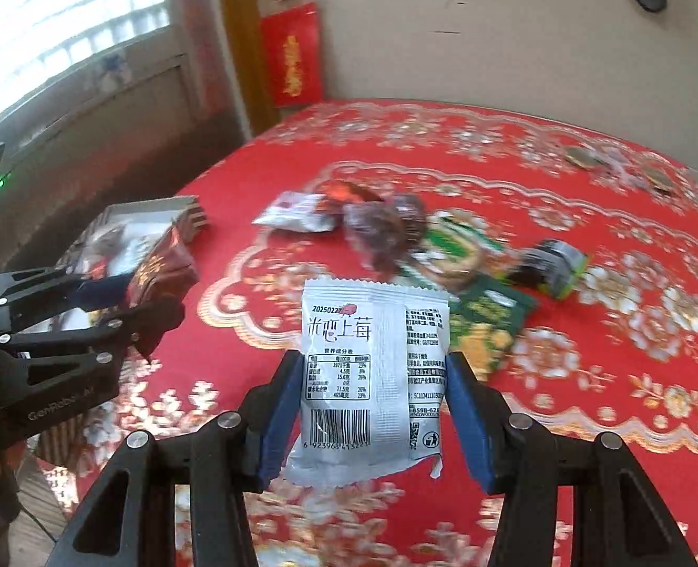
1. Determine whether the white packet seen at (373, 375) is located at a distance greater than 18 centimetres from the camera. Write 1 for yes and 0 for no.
0
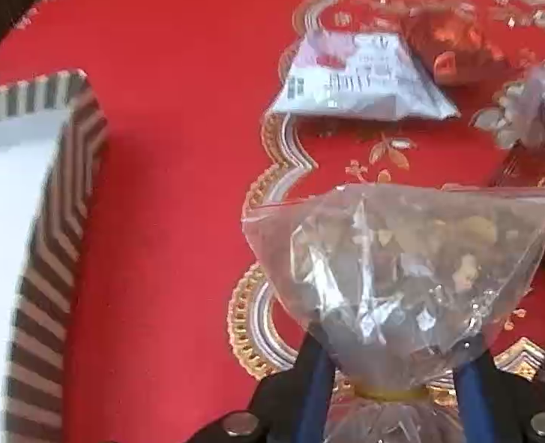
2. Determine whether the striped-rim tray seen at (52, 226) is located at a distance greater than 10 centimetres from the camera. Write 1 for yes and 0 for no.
1
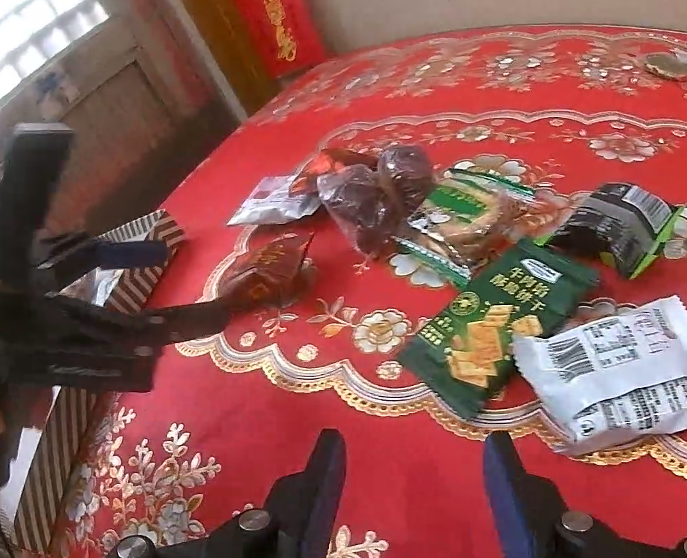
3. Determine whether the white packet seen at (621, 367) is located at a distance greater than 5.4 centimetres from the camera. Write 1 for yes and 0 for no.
1
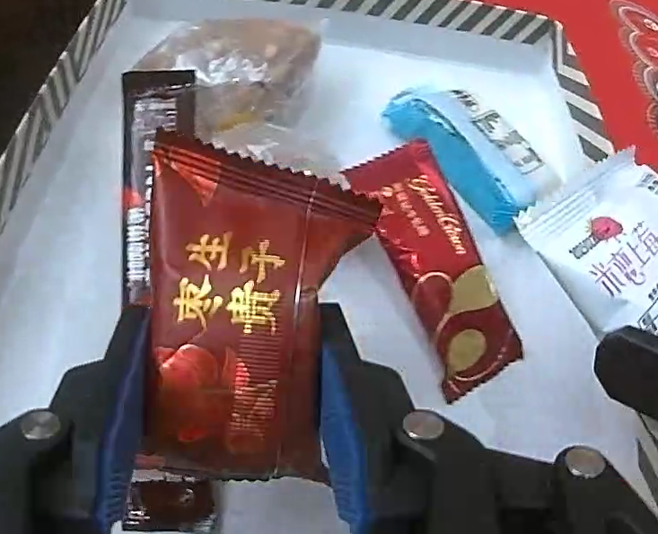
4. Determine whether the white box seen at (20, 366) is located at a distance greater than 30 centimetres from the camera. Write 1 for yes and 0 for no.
0
